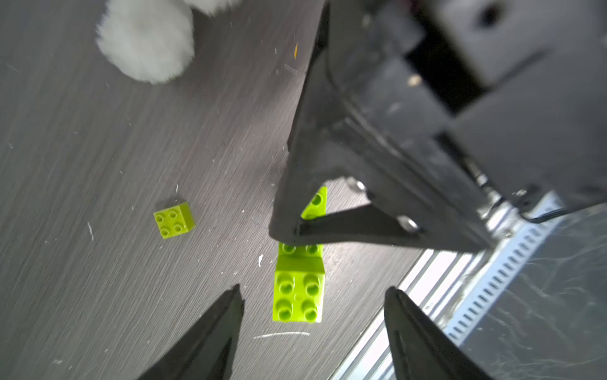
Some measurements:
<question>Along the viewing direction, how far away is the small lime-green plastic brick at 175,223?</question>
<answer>The small lime-green plastic brick at 175,223 has a depth from the camera of 24.9 cm.</answer>
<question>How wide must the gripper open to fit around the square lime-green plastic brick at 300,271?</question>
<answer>The true width of the square lime-green plastic brick at 300,271 is 3.0 cm.</answer>
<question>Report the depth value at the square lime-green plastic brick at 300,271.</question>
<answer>Looking through the camera, the square lime-green plastic brick at 300,271 is about 12.7 cm away.</answer>
